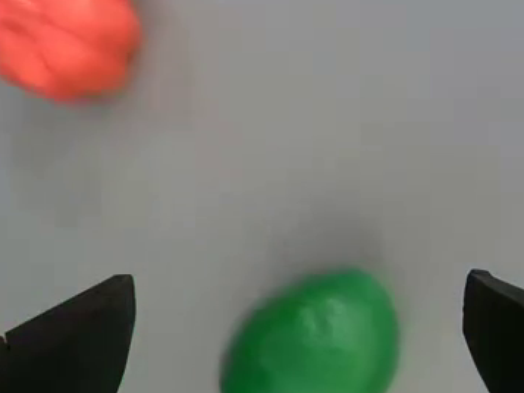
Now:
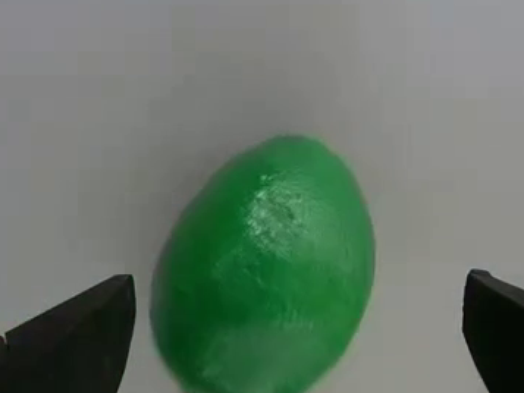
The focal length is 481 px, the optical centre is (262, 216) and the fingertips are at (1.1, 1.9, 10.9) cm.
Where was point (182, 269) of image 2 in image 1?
[244, 345]
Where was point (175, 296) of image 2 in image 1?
[236, 364]
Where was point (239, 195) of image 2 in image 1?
[300, 298]
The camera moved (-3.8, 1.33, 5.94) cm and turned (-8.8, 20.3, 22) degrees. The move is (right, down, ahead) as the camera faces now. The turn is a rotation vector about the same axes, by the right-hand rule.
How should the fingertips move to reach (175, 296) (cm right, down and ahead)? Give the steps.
Match in image 1: (236, 364)
Lens distortion: small
Without the rotation = (236, 364) rotated by (8.8, -20.3, -22) degrees = (110, 326)
Shift in x = 110 - 175 = -65 px
Pixels from centre = 110 - 262 = -152 px
Depth = (focal length * move right - pixels from centre * move ahead) / shift = (481 * (-3.8) - (-152) * 5.94) / (-65) = (-1827.8 - (-902.88)) / (-65) = -924.92 / (-65) = 14.2 cm
Right of the camera = (x - centre x) * depth / focal length = (175 - 262) * 14.2 / 481 = -2.6 cm
Down from the camera = (y - centre y) * depth / focal length = (296 - 216) * 14.2 / 481 = 2.4 cm
From the fingertips = (right, down, depth) - fingertips = (-2.6, 2.4, 14.2) - (1.1, 1.9, 10.9) = (-3.7, 0.5, 3.3) cm
Would closing now pinch that exact spot? no
